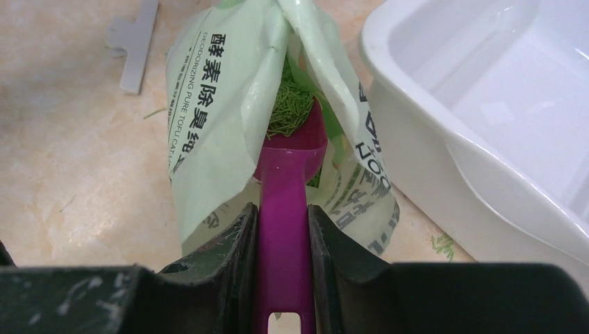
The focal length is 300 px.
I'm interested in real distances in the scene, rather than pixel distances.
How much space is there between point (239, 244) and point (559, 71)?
54.7 centimetres

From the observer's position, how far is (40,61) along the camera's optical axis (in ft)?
1.133

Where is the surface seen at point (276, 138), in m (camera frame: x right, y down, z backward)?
(-0.011, -0.018, -0.172)

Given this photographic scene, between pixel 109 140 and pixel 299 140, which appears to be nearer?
pixel 299 140

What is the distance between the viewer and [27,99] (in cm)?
32.6

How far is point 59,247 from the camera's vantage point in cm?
27.4

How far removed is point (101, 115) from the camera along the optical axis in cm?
32.8

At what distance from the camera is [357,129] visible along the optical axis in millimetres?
133

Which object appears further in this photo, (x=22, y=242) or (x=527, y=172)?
(x=527, y=172)

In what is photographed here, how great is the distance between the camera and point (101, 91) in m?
0.339

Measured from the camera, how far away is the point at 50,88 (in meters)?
0.333

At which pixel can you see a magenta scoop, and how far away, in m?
(283, 278), 0.107 m

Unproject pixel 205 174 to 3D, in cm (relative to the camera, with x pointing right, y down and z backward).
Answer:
(-3.8, 0.2, -12.7)

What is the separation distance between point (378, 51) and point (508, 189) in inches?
4.93

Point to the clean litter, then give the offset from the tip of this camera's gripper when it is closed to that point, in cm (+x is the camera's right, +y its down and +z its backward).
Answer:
[288,104], offset (0.0, -5.7, -2.4)

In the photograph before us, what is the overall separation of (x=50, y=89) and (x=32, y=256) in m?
0.184

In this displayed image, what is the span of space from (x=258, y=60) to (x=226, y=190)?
5.7cm

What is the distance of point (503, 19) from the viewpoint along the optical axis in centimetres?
45.4
